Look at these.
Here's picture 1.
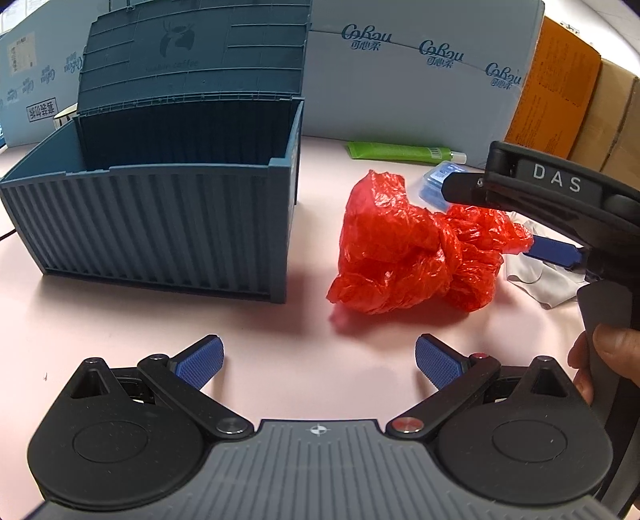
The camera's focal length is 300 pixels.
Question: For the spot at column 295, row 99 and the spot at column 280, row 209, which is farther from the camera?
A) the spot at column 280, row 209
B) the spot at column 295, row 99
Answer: B

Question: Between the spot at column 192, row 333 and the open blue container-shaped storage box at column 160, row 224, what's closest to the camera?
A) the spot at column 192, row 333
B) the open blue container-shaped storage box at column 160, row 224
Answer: B

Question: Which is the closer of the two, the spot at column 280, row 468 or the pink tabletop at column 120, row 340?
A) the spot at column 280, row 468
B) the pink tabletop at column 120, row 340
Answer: A

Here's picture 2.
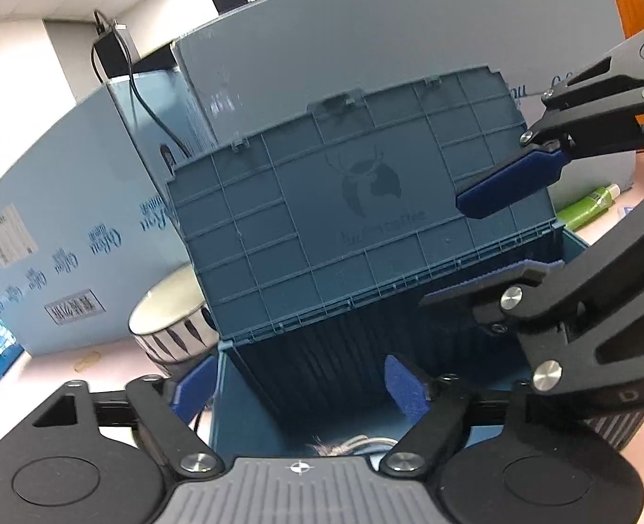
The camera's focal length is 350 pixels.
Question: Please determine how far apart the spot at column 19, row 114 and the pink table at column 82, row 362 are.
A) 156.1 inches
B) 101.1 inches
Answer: B

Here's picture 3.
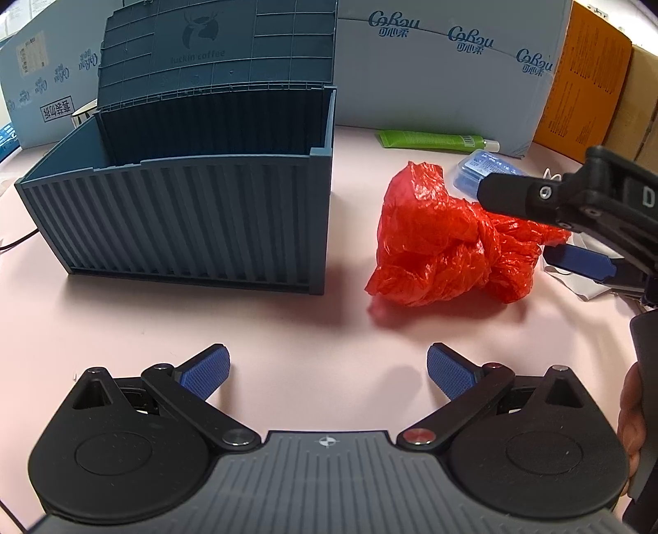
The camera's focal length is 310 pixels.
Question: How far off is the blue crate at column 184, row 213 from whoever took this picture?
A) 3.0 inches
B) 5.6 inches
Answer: B

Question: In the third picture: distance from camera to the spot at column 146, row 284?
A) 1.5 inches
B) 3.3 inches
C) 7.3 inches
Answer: C

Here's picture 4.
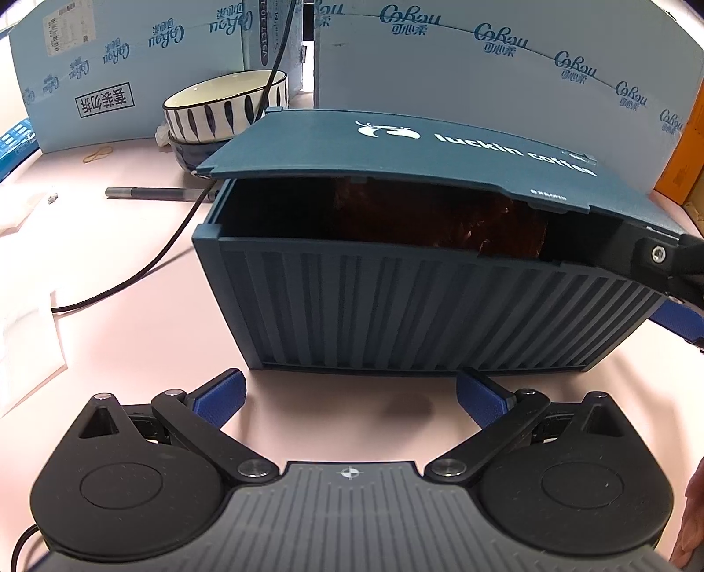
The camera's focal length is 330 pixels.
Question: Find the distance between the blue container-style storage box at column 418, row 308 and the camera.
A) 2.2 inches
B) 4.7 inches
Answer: B

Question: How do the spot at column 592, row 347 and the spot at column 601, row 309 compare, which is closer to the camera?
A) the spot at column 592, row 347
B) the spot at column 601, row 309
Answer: B

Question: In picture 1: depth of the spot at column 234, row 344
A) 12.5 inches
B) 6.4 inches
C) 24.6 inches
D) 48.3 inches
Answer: B

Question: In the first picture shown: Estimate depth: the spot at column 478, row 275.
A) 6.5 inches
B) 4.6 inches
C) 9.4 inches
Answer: A

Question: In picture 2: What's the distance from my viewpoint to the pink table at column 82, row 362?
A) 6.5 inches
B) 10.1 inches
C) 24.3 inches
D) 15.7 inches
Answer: D

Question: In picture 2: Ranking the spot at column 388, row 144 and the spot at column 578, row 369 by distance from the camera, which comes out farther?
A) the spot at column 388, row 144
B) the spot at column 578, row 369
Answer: A

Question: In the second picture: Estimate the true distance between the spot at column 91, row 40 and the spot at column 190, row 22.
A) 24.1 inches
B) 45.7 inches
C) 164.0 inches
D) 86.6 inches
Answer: B

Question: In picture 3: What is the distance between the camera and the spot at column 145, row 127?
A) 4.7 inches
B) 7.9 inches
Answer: B

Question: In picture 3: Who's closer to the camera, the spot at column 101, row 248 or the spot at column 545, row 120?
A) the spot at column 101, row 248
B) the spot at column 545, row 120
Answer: A

